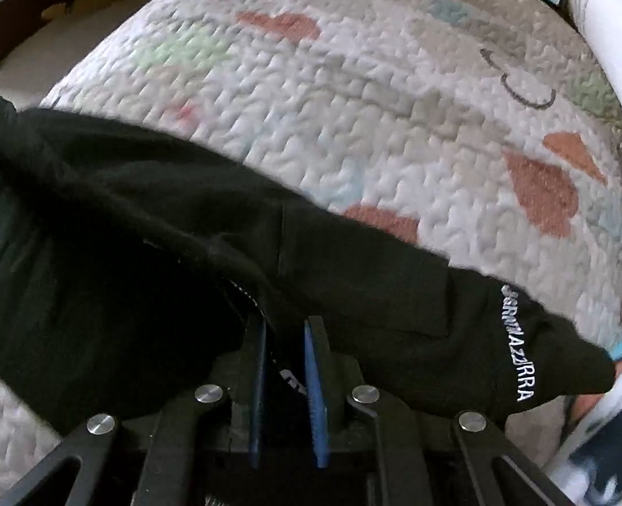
Question: Estimate the true distance between point (162, 387) and point (406, 225). Reply in plain English.
Answer: Between point (162, 387) and point (406, 225), the distance is 20.1cm.

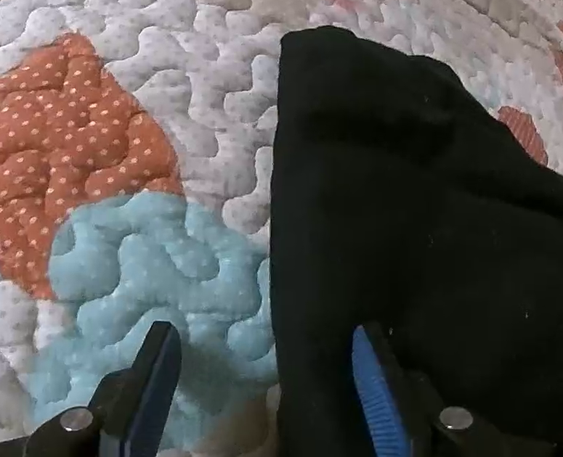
Question: Estimate the true distance between point (383, 394) and point (33, 343). Reply in plain English.
Answer: Between point (383, 394) and point (33, 343), the distance is 9.5cm.

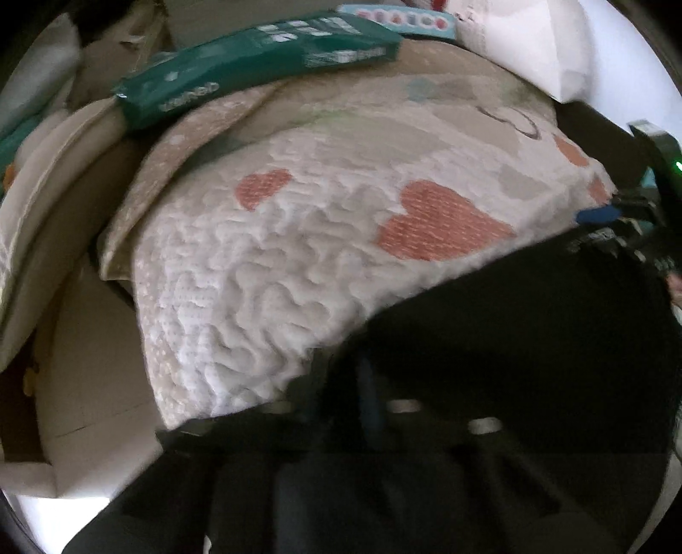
Question: Estimate the true distance between point (403, 226) and point (255, 318). Reply in plain English.
Answer: Between point (403, 226) and point (255, 318), the distance is 10.4cm.

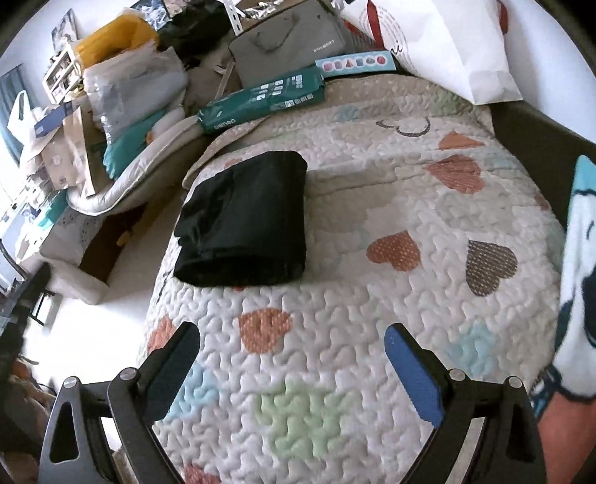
Question: Estimate the true distance between point (137, 186) and point (167, 83). Reply in plain English.
Answer: Between point (137, 186) and point (167, 83), the distance is 39.9cm.

